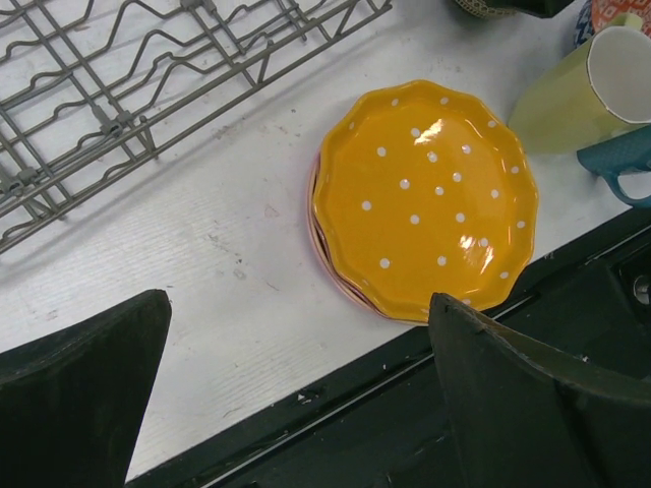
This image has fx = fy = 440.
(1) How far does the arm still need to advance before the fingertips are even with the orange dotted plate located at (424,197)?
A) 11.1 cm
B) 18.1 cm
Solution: B
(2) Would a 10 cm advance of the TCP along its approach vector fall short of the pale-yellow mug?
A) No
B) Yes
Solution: B
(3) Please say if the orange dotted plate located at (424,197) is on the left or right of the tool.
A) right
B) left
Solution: A
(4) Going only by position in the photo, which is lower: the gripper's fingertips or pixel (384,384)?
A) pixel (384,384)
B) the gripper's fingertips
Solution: A
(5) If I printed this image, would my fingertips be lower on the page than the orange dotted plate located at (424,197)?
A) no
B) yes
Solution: B
